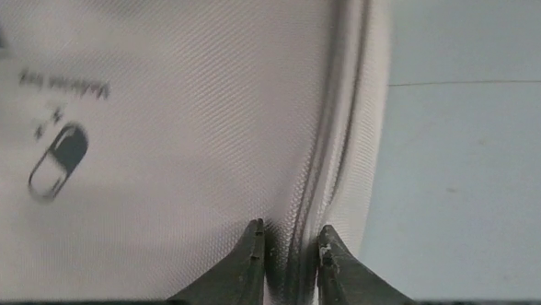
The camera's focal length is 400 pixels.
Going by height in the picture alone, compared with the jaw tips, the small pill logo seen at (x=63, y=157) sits higher.
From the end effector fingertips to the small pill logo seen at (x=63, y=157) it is 14.3 centimeters.
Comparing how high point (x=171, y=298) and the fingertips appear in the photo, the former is lower.
